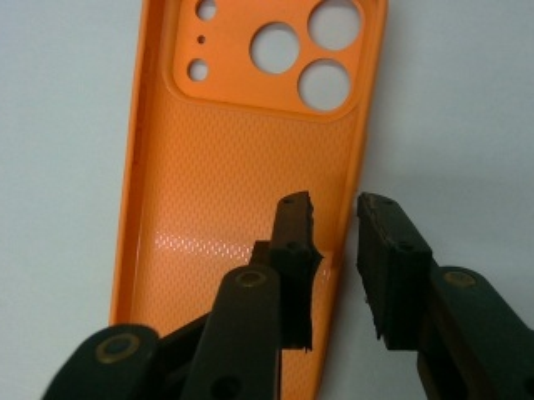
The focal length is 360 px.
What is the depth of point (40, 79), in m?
0.136
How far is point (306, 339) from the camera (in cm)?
7.7
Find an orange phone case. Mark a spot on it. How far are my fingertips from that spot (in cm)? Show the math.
Where the fingertips would meet: at (333, 220), depth ~ 11.2 cm
Orange phone case: at (232, 145), depth ~ 12.2 cm
Ahead = object depth - fingertip depth = 12.2 - 11.2 = 1.0 cm
Right of the fingertips ~ -3.3 cm
Down from the fingertips ~ -2.5 cm
Straight-line distance = sqrt(ahead**2 + right**2 + down**2) = sqrt(1.0**2 + (-3.3)**2 + (-2.5)**2) = 4.3 cm
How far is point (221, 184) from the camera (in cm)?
12.4
